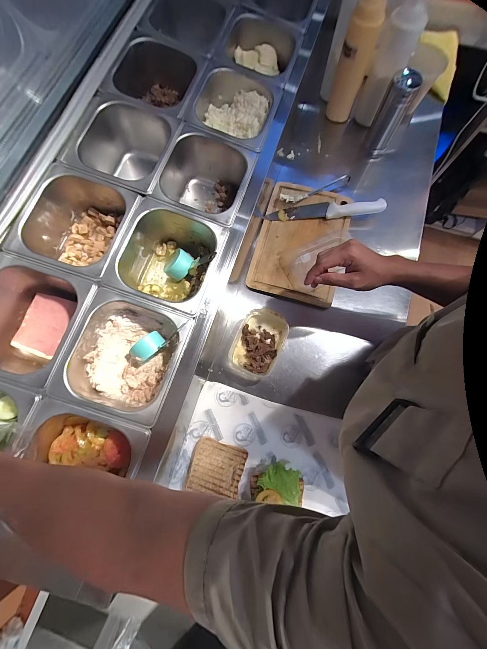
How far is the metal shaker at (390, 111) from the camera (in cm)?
60.5
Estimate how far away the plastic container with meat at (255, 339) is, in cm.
53.5
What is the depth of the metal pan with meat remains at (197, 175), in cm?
51.2
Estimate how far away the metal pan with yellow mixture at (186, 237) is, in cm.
46.6
